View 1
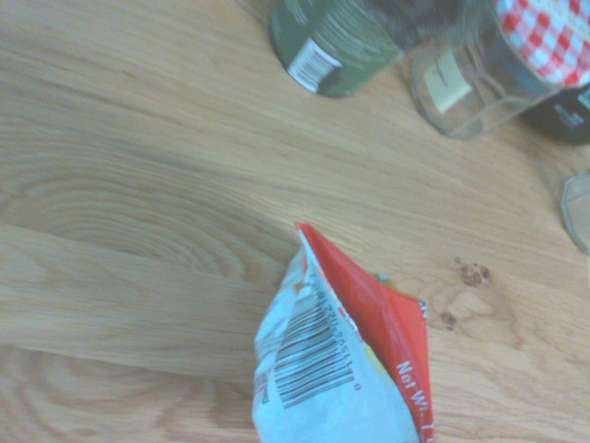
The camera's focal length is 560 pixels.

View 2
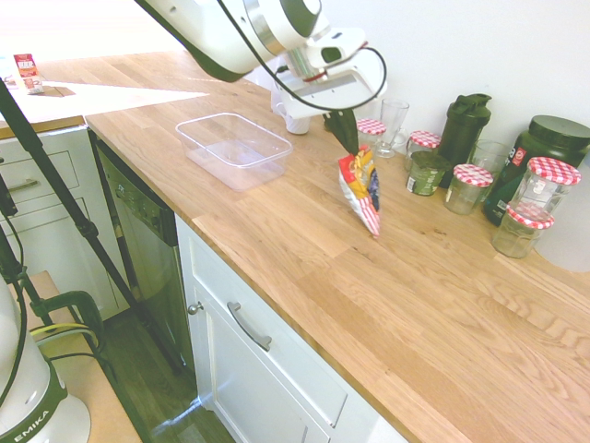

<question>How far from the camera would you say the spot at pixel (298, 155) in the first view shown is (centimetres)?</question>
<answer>Approx. 33.4 centimeters</answer>
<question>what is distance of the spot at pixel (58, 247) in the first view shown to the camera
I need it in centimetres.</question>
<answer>Approx. 25.4 centimeters</answer>
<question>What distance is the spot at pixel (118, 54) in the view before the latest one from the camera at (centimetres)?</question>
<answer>Approx. 29.5 centimeters</answer>
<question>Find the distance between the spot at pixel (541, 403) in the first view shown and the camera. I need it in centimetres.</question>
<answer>Approx. 37.2 centimeters</answer>
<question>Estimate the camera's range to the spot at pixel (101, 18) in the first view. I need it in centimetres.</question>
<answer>Approx. 29.6 centimeters</answer>
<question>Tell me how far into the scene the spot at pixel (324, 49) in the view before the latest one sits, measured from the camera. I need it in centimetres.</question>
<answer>Approx. 31.8 centimeters</answer>
